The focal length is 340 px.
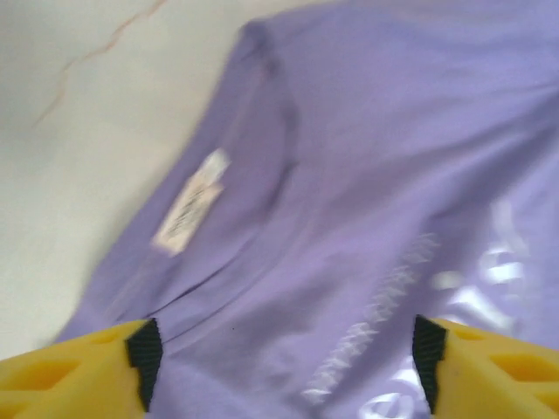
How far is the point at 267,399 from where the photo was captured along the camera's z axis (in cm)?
17.9

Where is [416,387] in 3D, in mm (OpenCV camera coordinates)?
(80, 105, 201)

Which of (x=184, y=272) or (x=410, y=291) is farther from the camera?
(x=410, y=291)

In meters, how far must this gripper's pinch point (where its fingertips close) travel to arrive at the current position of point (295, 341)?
0.100

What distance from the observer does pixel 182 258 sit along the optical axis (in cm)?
17.5

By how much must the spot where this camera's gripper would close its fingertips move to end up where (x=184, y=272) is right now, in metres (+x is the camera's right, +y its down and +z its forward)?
(-0.050, -0.002, 0.081)

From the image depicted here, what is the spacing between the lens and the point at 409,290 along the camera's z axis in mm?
207

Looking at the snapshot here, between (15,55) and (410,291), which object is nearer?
(15,55)

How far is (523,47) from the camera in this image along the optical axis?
0.251m

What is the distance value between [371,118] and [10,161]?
0.632 feet

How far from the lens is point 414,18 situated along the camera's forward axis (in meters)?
0.227

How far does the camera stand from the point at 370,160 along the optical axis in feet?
0.685

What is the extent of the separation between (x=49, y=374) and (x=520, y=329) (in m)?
0.266

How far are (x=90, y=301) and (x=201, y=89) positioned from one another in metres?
0.121

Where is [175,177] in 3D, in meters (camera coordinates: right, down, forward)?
(-0.054, -0.016, 0.178)

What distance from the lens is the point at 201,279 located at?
0.176m

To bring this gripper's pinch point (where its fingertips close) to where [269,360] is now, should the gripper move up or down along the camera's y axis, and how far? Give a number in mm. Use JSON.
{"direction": "down", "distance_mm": 46}

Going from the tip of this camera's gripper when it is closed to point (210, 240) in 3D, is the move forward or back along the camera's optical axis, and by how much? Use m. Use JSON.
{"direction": "forward", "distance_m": 0.086}

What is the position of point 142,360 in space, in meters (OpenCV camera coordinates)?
(-0.034, 0.037, 0.084)

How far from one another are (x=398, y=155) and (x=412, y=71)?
5.9 cm

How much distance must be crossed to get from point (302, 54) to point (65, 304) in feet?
0.599

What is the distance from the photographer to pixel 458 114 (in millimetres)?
230

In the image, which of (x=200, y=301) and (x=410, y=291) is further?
(x=410, y=291)

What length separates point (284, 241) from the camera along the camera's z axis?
190 mm
